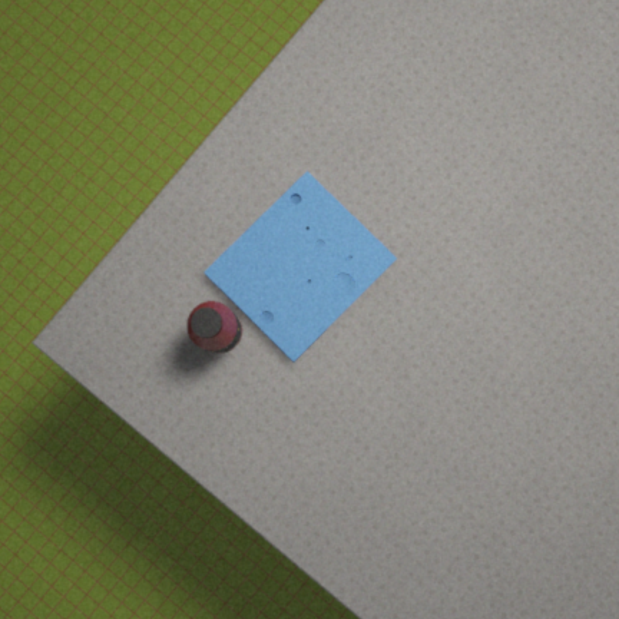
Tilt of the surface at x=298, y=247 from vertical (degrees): 90
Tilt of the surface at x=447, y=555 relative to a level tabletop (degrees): 0
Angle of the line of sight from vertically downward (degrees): 6
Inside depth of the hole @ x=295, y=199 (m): 0.01
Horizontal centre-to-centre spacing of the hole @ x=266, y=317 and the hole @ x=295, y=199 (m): 0.14
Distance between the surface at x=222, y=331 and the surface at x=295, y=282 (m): 0.13
